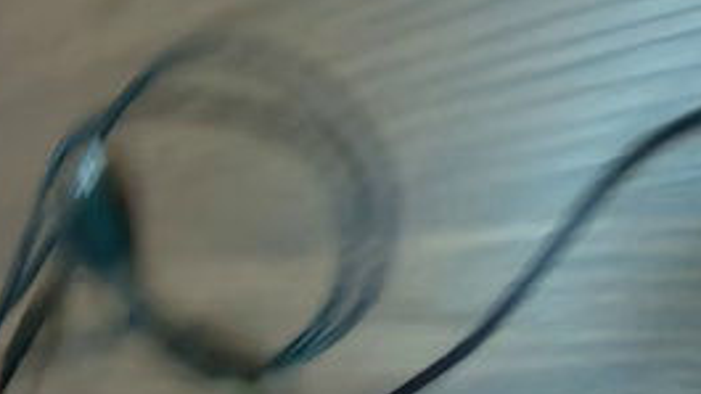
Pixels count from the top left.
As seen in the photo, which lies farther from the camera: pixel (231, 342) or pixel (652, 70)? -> pixel (231, 342)
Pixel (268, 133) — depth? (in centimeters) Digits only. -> 35.3
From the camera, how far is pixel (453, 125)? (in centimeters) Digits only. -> 31.9
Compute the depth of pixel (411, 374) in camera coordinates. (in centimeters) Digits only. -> 33.2
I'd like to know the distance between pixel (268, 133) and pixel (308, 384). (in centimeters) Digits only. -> 10.2
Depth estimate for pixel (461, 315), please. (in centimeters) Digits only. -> 32.2
